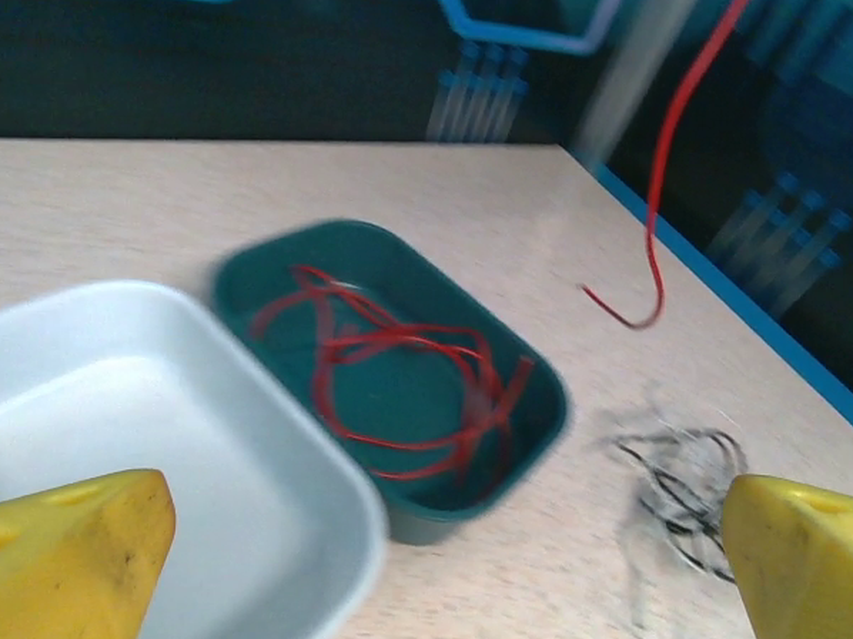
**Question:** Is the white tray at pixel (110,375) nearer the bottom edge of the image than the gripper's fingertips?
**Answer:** no

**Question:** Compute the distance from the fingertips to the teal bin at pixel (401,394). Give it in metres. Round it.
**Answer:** 0.33

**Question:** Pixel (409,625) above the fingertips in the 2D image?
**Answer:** no

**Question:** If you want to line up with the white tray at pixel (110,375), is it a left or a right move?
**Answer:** left

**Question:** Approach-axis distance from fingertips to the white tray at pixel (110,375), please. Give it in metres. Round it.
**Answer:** 0.23

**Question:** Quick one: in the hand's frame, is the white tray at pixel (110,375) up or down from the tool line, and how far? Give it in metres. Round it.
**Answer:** down: 0.13

